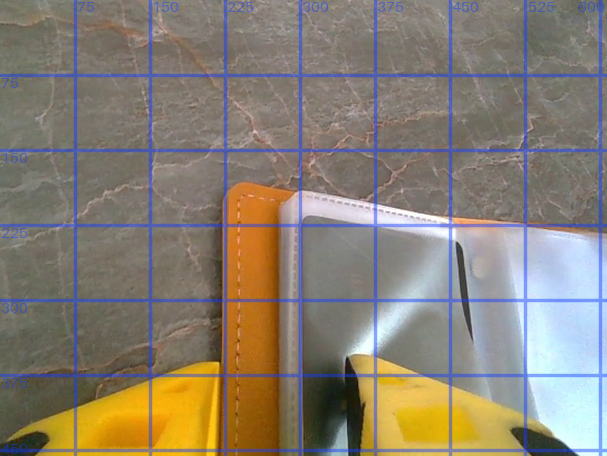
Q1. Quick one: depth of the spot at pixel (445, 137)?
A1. 14.9 cm

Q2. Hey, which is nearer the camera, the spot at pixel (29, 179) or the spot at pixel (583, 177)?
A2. the spot at pixel (29, 179)

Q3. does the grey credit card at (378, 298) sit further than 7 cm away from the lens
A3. yep

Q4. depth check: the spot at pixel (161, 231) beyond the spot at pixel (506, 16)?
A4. nope

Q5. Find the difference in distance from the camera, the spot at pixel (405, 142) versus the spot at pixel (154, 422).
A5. 6.8 cm

